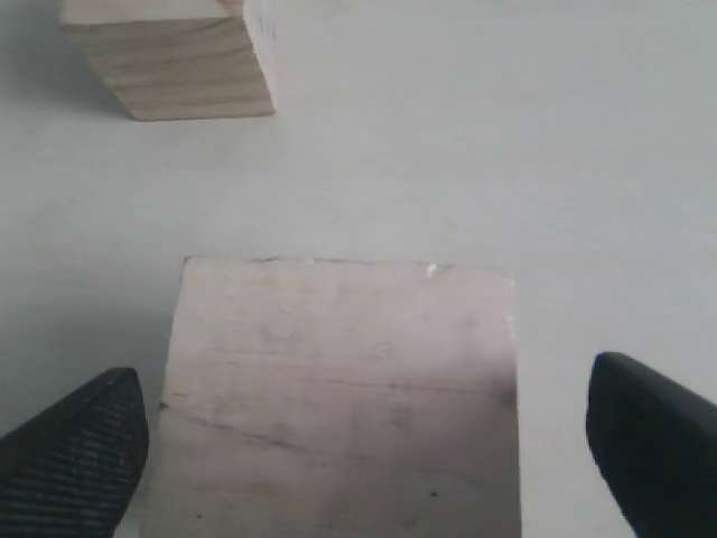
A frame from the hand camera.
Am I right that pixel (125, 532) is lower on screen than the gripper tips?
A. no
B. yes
B
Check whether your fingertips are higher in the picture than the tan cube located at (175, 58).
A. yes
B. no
B
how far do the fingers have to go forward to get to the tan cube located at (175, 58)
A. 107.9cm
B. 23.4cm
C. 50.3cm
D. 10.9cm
D
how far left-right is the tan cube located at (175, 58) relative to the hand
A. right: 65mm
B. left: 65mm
B
